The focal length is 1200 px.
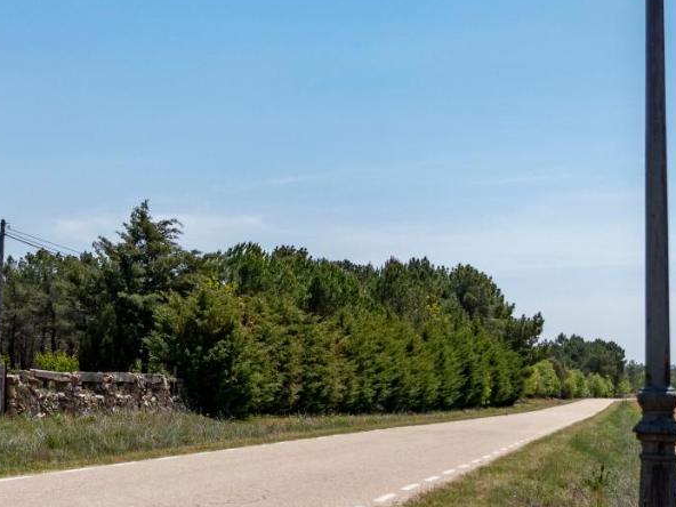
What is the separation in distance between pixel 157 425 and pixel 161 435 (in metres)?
2.14

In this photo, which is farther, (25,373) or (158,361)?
(158,361)

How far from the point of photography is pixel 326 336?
170ft

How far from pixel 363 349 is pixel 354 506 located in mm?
41231

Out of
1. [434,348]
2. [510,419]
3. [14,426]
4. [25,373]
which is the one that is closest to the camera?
[14,426]

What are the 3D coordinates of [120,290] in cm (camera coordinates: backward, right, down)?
(-6218, -1135, 194)

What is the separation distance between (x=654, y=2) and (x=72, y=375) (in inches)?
997

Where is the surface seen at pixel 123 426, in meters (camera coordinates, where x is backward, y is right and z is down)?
(-26.99, -4.85, 3.92)

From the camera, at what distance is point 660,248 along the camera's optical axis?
262 inches

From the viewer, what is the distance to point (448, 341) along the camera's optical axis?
80.1m

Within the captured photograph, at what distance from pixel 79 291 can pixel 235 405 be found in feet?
109

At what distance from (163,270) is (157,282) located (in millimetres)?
766

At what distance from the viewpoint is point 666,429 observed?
6.49 metres

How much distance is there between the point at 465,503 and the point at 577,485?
4714 mm

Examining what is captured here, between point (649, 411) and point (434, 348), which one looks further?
point (434, 348)

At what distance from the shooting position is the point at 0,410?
2663 centimetres

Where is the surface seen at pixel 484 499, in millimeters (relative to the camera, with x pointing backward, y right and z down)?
(-16418, 1992, 3354)

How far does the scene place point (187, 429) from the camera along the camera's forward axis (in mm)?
29218

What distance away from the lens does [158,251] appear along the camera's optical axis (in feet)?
208

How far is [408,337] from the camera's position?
67605 millimetres

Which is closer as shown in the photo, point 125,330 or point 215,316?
point 215,316

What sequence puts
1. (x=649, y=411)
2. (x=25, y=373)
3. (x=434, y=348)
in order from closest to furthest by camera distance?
(x=649, y=411) < (x=25, y=373) < (x=434, y=348)

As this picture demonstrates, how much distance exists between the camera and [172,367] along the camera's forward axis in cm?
3912
